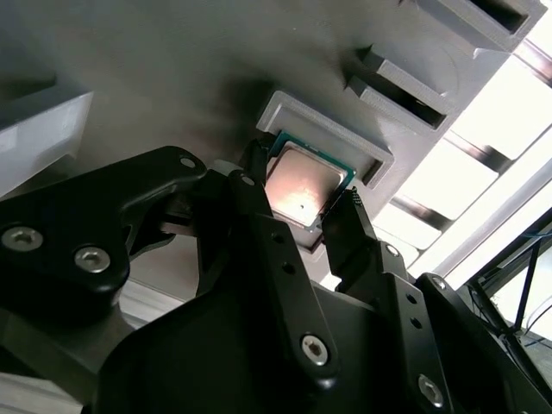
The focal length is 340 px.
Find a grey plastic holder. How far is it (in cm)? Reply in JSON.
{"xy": [286, 114], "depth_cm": 13.5}
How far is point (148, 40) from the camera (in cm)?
13.3
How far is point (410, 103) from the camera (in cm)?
12.5
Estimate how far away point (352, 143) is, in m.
0.14
